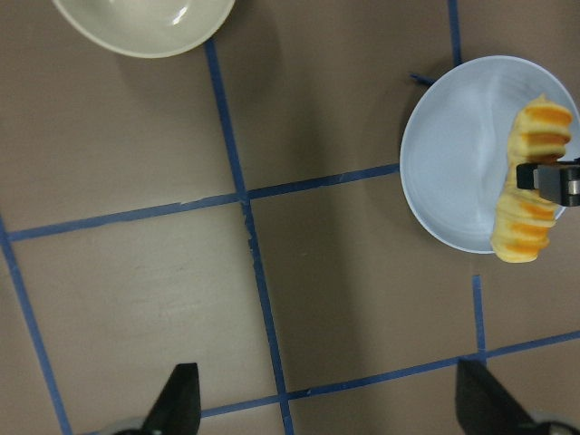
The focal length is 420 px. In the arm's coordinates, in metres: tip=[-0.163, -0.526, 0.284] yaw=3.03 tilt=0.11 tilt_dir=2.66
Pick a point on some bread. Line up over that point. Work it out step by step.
Bread: at (538, 138)
Spot straight below the gripper: (277, 232)
Error right in the picture ≈ 0.215 m
Error up in the picture ≈ 0.091 m
Picture right, in the arm's axes = (cos(yaw), sin(yaw)) = (cos(3.03), sin(3.03)) = (-0.994, 0.111)
Picture up, in the arm's axes = (-sin(yaw), cos(yaw)) = (-0.111, -0.994)
Move = error right × picture right + error up × picture up = 0.215 × (-0.994, 0.111) + 0.091 × (-0.111, -0.994) = (-0.224, -0.067) m
Target = tip + move = (-0.163, -0.526) + (-0.224, -0.067) = (-0.387, -0.593) m
Distance to move = √((-0.224)² + (-0.067)²) = 0.234 m
Lined up to begin with (within 0.02 m)? 0.234 ≥ 0.02, so no
